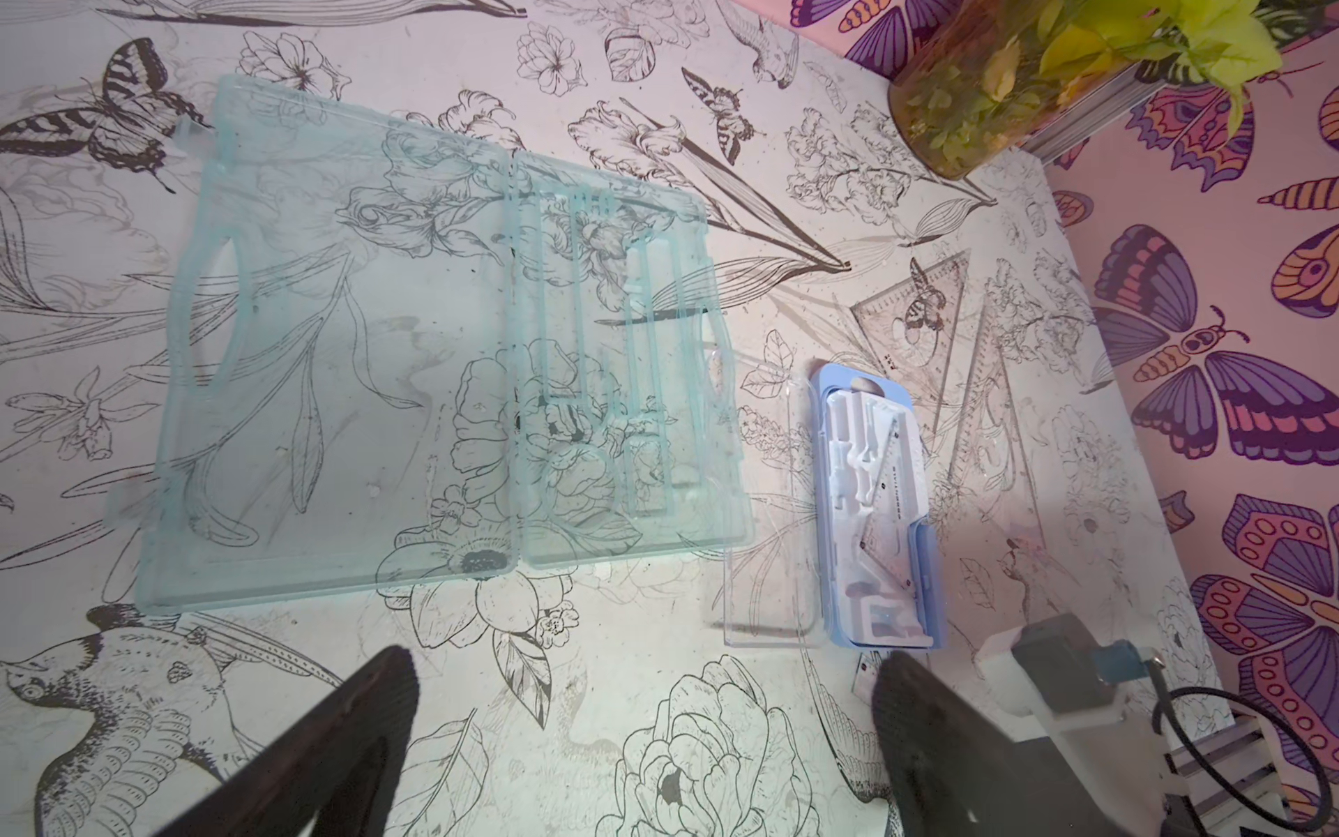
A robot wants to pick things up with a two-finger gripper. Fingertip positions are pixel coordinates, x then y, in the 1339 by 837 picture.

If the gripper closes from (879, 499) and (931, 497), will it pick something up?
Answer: Yes

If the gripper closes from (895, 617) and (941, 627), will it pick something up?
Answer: No

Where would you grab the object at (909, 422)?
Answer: [[877, 481], [930, 484]]

